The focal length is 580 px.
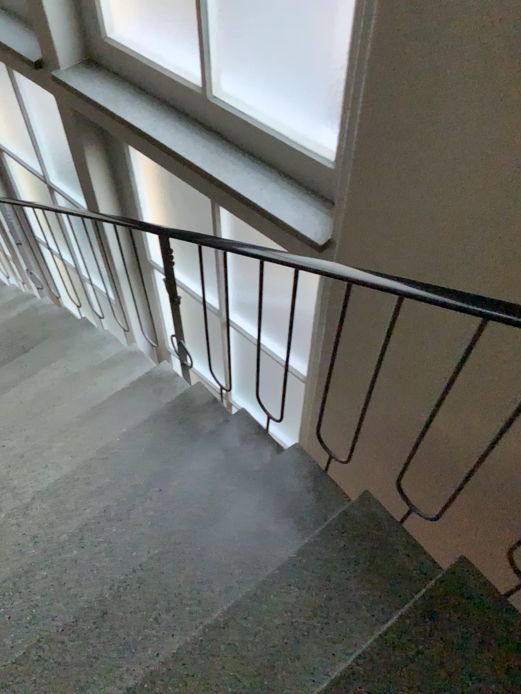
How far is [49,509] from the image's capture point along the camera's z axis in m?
2.20

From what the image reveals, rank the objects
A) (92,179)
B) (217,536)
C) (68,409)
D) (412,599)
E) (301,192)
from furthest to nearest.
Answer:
1. (92,179)
2. (68,409)
3. (301,192)
4. (217,536)
5. (412,599)

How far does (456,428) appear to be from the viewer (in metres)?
1.87

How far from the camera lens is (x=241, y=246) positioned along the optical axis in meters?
2.08

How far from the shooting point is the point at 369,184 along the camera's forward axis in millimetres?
1517

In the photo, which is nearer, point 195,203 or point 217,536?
point 217,536

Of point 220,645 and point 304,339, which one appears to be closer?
point 220,645

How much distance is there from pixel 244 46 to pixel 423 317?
1074mm

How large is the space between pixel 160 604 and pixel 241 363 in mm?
1597

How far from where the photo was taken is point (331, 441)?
8.15 ft

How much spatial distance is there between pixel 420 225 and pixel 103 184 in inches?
80.9

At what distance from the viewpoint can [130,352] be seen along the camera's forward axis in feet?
10.6

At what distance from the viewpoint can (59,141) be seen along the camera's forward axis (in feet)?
10.5

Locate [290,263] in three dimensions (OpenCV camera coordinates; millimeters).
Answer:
(105, -261, 1955)

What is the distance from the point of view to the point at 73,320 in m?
3.92

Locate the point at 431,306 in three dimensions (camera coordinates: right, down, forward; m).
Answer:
(0.45, -0.09, 1.50)

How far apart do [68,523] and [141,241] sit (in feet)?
5.25

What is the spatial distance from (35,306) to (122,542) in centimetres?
275

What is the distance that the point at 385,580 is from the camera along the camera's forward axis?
1564 mm

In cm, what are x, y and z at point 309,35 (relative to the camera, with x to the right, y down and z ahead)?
(14, -87, 165)

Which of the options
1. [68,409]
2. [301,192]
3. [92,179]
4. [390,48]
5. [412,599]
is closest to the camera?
[390,48]

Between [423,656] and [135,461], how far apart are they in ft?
4.41
